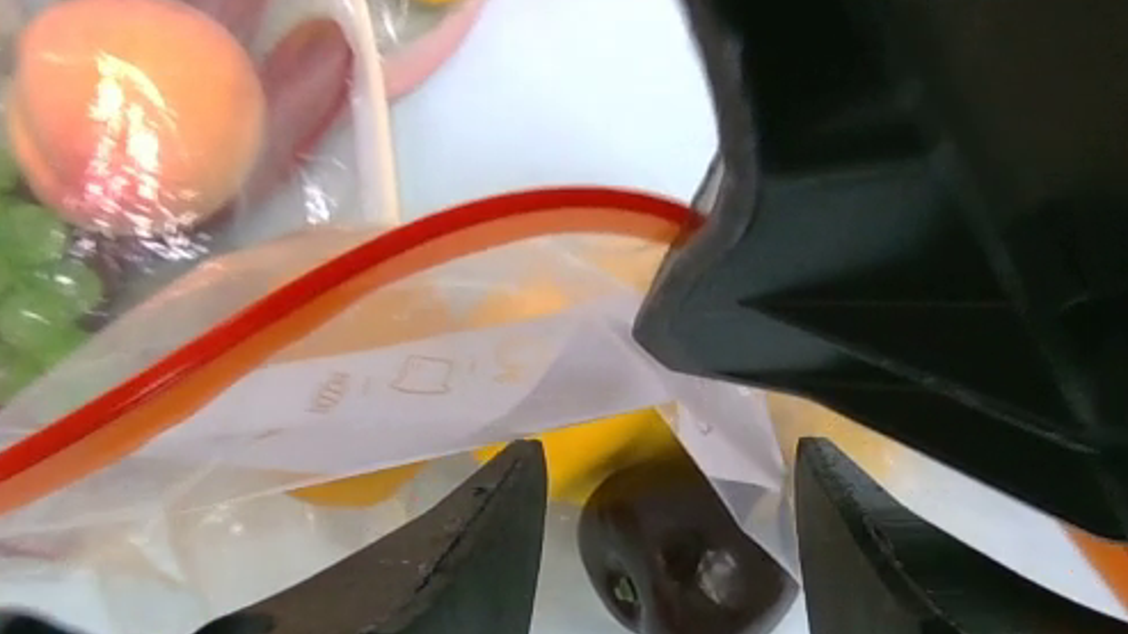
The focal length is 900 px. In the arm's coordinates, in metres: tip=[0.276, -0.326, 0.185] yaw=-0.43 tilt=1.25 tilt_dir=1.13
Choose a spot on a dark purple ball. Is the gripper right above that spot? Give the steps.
Dark purple ball: pixel (682, 568)
Spot straight below the gripper: (655, 567)
Error right in the image ≈ 0.008 m
Error up in the image ≈ -0.001 m
Image right, in the arm's axes = (cos(yaw), sin(yaw)) = (cos(-0.43), sin(-0.43)) = (0.909, -0.417)
Image up, in the arm's axes = (-sin(yaw), cos(yaw)) = (0.417, 0.909)
Move = error right * image right + error up * image up = 0.008 * (0.909, -0.417) + (-0.001) * (0.417, 0.909) = (0.007, -0.004) m
New position = tip + move = (0.276, -0.326) + (0.007, -0.004) = (0.283, -0.330) m
Distance to move = sqrt(0.007^2 + (-0.004)^2) = 0.008 m
Lined up (within 0.02 m)? 0.008 < 0.02, so yes
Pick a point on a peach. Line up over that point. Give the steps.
Peach: pixel (136, 101)
Spot straight below the gripper: (655, 567)
Error right in the image ≈ -0.160 m
Error up in the image ≈ 0.132 m
Image right, in the arm's axes = (cos(yaw), sin(yaw)) = (cos(-0.43), sin(-0.43)) = (0.909, -0.417)
Image up, in the arm's axes = (-sin(yaw), cos(yaw)) = (0.417, 0.909)
Move = error right * image right + error up * image up = -0.160 * (0.909, -0.417) + 0.132 * (0.417, 0.909) = (-0.090, 0.187) m
New position = tip + move = (0.276, -0.326) + (-0.090, 0.187) = (0.186, -0.139) m
Distance to move = sqrt((-0.090)^2 + 0.187^2) = 0.208 m
Lined up to begin with (within 0.02 m)? 0.208 >= 0.02, so no
